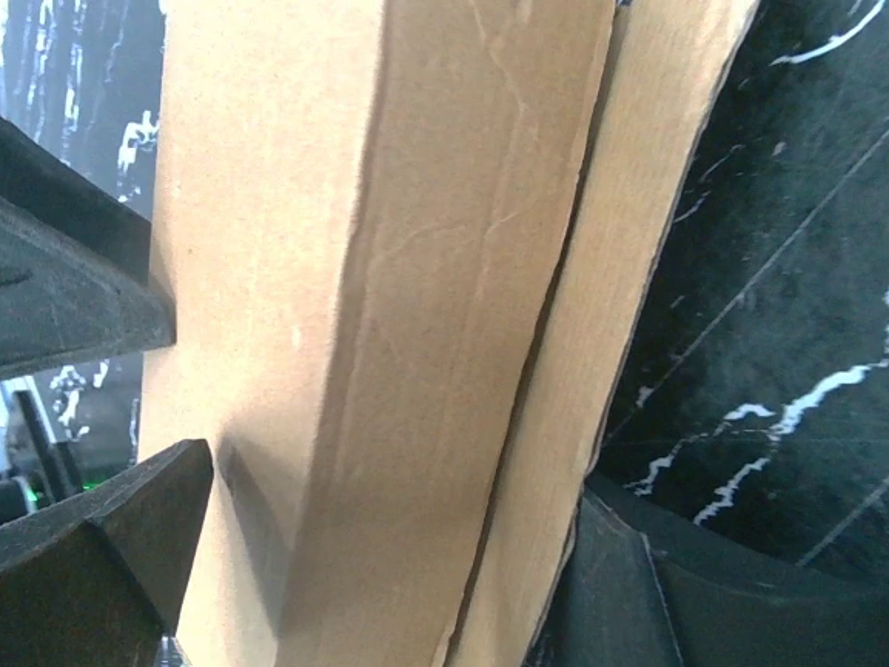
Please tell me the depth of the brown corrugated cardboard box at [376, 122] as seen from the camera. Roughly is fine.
The brown corrugated cardboard box at [376, 122] sits about 10 centimetres away.
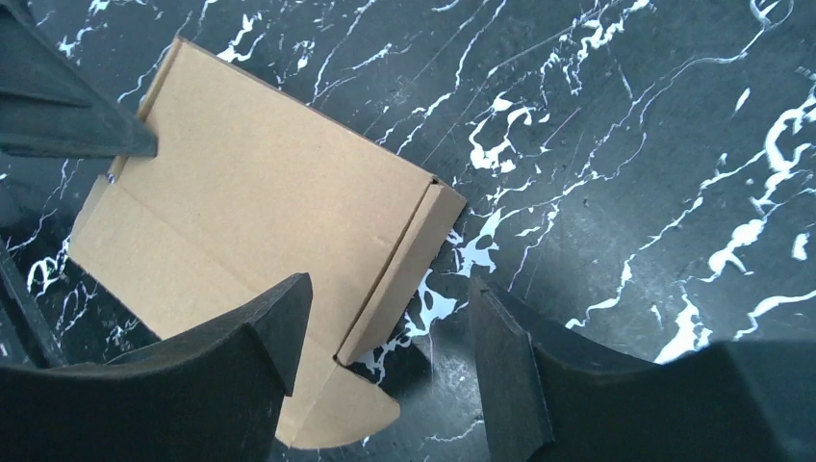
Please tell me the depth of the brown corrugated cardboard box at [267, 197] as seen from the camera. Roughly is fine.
The brown corrugated cardboard box sits about 20 centimetres away.
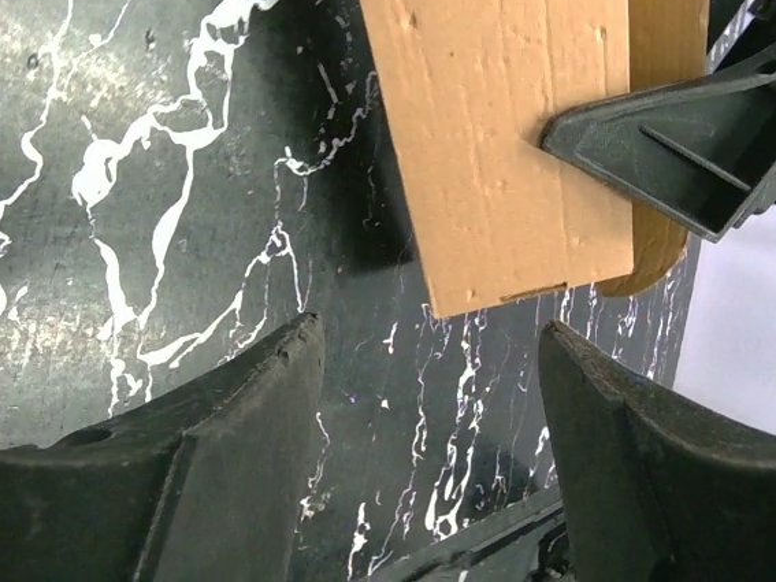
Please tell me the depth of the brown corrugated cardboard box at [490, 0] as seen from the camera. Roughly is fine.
The brown corrugated cardboard box at [490, 0] sits about 20 centimetres away.
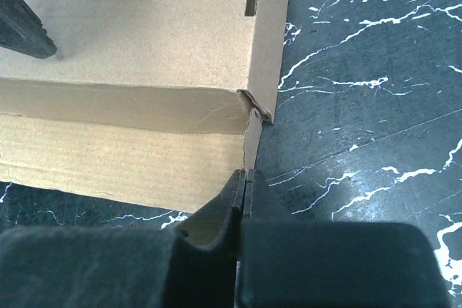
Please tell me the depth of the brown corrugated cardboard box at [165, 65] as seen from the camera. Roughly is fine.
The brown corrugated cardboard box sits about 12 centimetres away.
